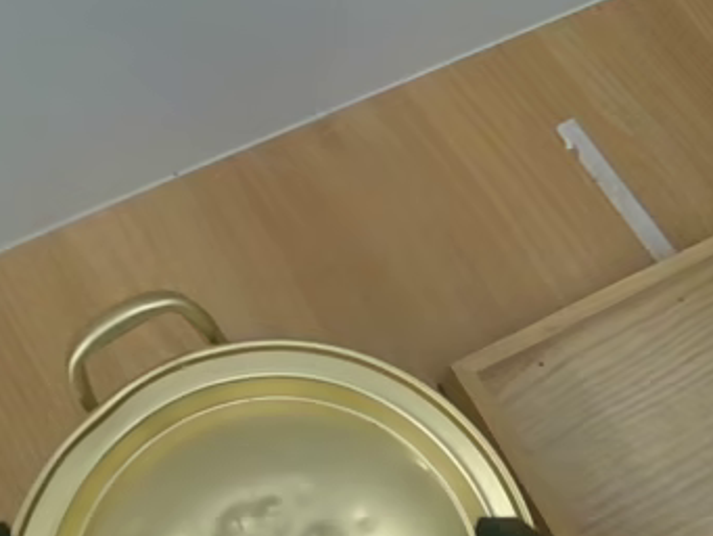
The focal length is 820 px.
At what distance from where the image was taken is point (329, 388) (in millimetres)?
276

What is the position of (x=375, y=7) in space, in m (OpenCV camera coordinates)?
(0.008, -0.113, 0.366)

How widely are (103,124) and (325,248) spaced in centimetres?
11.3

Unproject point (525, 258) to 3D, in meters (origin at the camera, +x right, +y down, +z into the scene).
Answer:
(0.080, -0.004, 0.389)

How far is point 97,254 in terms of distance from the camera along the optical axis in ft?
1.231

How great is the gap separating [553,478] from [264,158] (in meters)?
0.203

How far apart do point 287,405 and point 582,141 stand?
22.9 centimetres

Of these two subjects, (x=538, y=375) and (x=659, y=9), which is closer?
(x=538, y=375)

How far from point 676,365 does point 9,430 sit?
0.290m

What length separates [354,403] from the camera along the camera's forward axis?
276mm

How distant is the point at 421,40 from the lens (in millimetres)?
408

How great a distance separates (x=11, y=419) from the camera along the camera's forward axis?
33.6cm

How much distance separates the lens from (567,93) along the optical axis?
0.435m

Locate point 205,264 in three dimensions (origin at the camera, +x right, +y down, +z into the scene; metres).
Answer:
(-0.070, -0.001, 0.377)

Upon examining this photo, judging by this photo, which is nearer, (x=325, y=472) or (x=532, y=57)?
(x=325, y=472)

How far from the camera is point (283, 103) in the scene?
0.393 m

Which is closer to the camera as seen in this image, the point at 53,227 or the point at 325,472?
the point at 325,472

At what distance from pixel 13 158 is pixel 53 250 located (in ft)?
0.201

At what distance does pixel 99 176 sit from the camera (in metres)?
0.365

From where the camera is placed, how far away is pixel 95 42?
0.296 metres

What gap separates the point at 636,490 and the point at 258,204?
21.3 cm

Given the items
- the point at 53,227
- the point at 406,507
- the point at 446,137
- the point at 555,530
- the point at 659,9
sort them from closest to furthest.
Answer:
the point at 406,507, the point at 555,530, the point at 53,227, the point at 446,137, the point at 659,9

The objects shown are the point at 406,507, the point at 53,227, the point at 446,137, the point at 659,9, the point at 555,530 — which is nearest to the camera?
the point at 406,507
